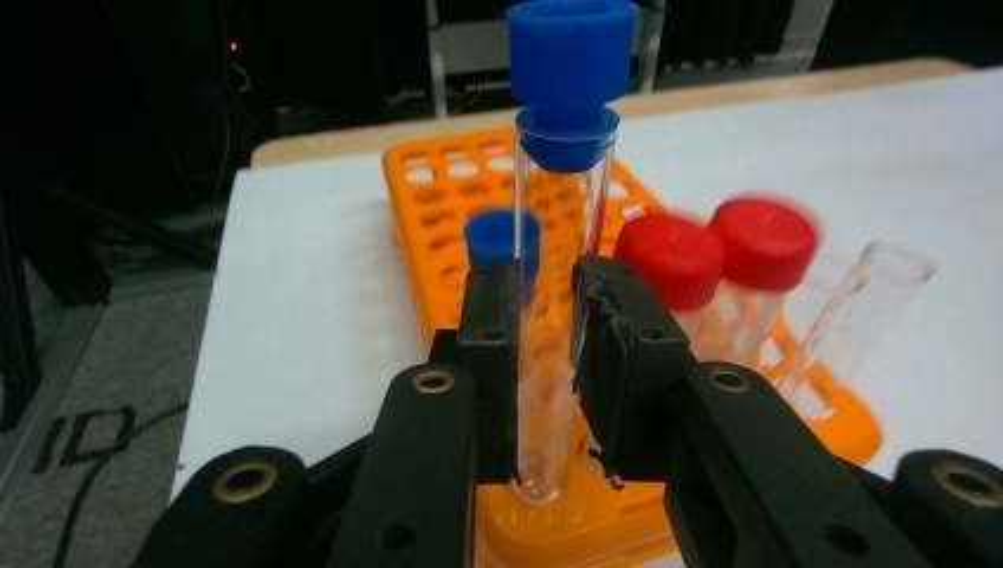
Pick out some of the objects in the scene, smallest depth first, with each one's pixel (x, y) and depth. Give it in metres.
- clear open test tube: [568, 60], 0.068 m
- test tube with red cap: [769, 244], 0.099 m
- test tube with red cap: [684, 261], 0.099 m
- clear open test tube: [885, 278], 0.127 m
- orange test tube rack: [434, 185], 0.270 m

